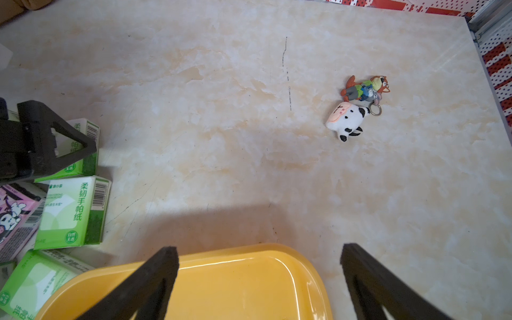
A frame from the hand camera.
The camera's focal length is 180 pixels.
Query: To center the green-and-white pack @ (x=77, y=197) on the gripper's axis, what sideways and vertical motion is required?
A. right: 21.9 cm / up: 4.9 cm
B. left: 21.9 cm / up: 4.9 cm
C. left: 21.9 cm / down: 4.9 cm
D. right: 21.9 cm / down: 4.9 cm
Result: C. left: 21.9 cm / down: 4.9 cm
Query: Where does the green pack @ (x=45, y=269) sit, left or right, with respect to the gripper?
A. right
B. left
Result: B. left
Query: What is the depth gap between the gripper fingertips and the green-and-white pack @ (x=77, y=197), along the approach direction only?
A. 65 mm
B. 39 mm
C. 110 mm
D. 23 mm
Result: C. 110 mm
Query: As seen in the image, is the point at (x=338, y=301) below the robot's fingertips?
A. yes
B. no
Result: A. yes
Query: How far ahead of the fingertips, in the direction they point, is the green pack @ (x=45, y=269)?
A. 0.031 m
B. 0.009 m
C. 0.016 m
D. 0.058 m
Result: D. 0.058 m
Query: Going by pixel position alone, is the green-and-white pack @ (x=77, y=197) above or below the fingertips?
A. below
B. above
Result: B. above
